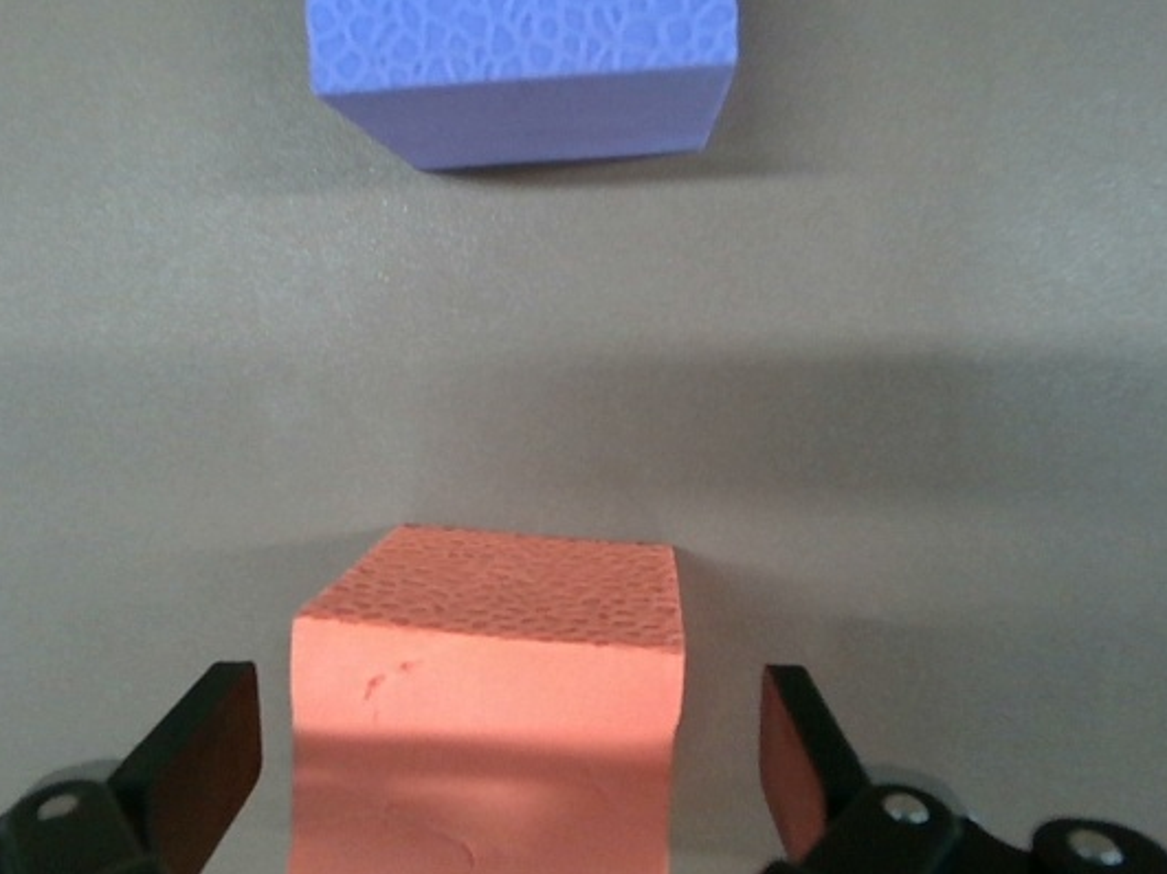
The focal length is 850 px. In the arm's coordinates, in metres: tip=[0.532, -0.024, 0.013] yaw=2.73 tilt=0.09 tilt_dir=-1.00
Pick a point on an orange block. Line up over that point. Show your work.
Orange block: at (491, 732)
Where the gripper would land: (509, 713)
Error right in the picture: about 0.003 m
Error up in the picture: about 0.015 m (measured in the arm's xy plane; from this camera angle, the point appears below the landing spot)
Picture right, in the arm's axes = (cos(yaw), sin(yaw)) = (cos(2.73), sin(2.73)) = (-0.916, 0.400)
Picture up, in the arm's axes = (-sin(yaw), cos(yaw)) = (-0.400, -0.916)
Move = error right * picture right + error up * picture up = 0.003 * (-0.916, 0.400) + 0.015 * (-0.400, -0.916) = (-0.009, -0.013) m
New position = tip + move = (0.532, -0.024) + (-0.009, -0.013) = (0.523, -0.037) m
Distance to move = sqrt((-0.009)^2 + (-0.013)^2) = 0.016 m
Lined up before moving (within 0.02 m)? 0.016 < 0.02, so yes
